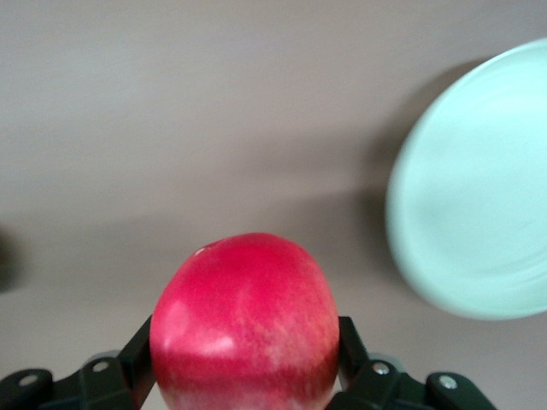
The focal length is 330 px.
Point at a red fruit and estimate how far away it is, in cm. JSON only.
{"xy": [244, 328], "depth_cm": 11.2}
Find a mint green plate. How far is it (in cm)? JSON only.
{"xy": [466, 208], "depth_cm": 28.6}
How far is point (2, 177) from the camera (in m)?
0.28
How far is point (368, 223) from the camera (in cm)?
29.4
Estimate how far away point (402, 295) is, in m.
0.32
